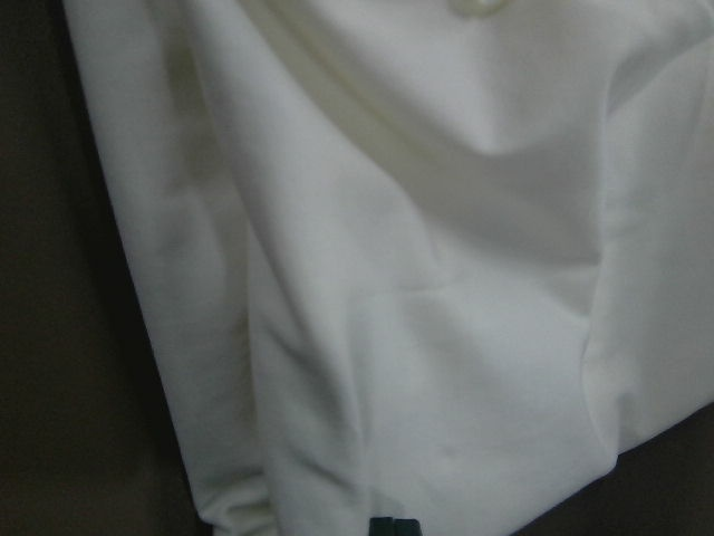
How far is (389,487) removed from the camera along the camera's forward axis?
0.162 m

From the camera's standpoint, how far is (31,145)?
0.462 ft

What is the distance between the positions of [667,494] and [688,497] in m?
0.018

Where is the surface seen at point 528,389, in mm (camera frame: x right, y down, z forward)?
(59, 41, 180)

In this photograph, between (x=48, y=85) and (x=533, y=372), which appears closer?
(x=48, y=85)

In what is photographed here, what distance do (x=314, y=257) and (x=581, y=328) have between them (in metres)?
0.113

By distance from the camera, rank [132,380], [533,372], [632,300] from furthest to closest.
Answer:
1. [632,300]
2. [533,372]
3. [132,380]

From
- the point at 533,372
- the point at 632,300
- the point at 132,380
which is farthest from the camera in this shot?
the point at 632,300

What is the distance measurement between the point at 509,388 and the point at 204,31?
0.142 metres

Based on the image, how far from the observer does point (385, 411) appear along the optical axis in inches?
6.30

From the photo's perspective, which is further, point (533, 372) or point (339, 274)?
point (533, 372)

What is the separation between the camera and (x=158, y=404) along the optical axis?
0.518ft

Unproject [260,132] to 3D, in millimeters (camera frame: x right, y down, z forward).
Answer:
(-24, -35, 130)

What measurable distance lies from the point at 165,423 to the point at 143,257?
2.10 inches

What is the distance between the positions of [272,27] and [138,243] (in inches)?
2.64

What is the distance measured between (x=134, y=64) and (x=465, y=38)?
0.096 m

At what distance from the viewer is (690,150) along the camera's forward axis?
0.678ft

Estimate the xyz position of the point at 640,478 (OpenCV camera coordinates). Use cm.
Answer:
(13.6, 10.0, 24.8)

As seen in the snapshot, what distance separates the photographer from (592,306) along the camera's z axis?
0.198 meters

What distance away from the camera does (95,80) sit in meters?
0.133

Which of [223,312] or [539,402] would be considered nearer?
[223,312]

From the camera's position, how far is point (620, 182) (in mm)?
196

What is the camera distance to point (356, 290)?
0.151 m
